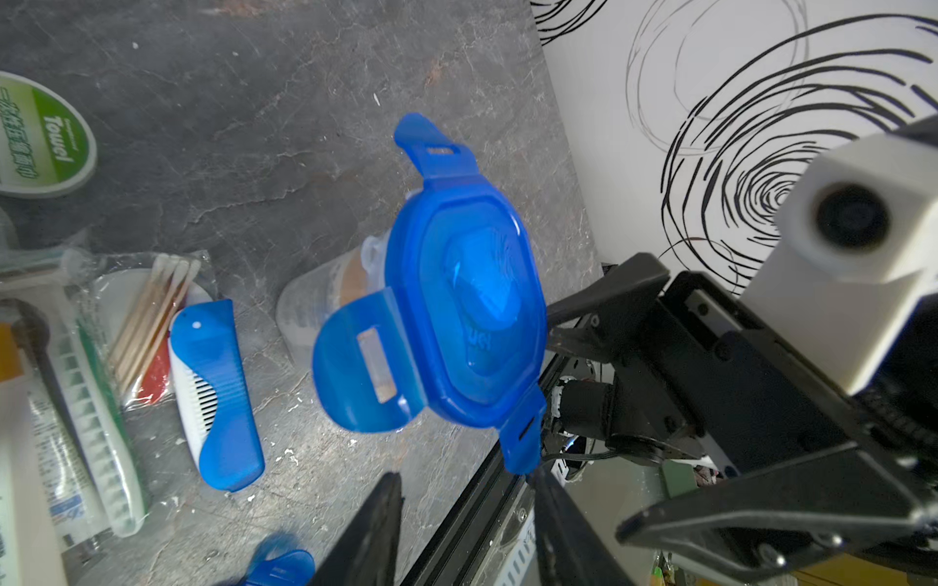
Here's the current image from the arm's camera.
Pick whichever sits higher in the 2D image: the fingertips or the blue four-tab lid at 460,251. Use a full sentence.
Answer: The blue four-tab lid at 460,251 is higher in the 2D image.
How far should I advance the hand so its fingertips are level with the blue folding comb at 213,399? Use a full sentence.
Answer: The gripper's remaining advance to be level with the blue folding comb at 213,399 is 6.9 cm.
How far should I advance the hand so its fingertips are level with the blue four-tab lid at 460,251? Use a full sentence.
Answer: The gripper's remaining advance to be level with the blue four-tab lid at 460,251 is 4.5 cm.
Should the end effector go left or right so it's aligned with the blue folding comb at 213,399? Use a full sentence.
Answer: Aligning the TCP with the blue folding comb at 213,399 requires a shift to the left.
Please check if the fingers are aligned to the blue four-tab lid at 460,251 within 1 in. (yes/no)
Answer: no
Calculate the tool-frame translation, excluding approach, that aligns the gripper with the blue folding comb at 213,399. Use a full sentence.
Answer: The alignment correction needed for the blue folding comb at 213,399 in the gripper's own frame is 13.4 cm left and 3.6 cm down.
